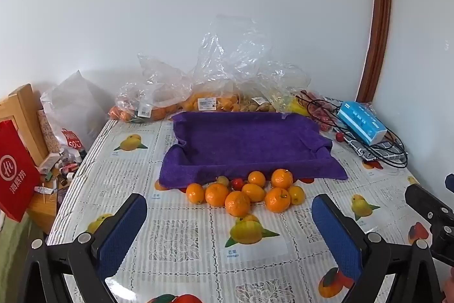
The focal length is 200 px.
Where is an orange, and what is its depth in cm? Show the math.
Location: (237, 205)
Opposite edges: (224, 202), (250, 205)
Apparent span = sqrt((250 - 224)**2 + (205 - 202)**2) = 26 px
Real span ~ 4.2 cm
Depth = focal length * real span / apparent span = 200 * 4.2 / 26 = 32.3 cm
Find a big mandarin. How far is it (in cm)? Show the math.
Location: (216, 193)
Opposite edges: (211, 205), (219, 183)
Apparent span = sqrt((219 - 211)**2 + (205 - 183)**2) = 23 px
Real span ~ 4.0 cm
Depth = focal length * real span / apparent span = 200 * 4.0 / 23 = 34.8 cm
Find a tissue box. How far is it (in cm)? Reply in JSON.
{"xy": [361, 120], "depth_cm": 49.3}
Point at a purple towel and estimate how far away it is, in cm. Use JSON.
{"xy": [232, 145], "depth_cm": 46.6}
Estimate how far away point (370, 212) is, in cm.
30.9
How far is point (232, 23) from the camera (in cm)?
44.8
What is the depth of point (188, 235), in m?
0.276
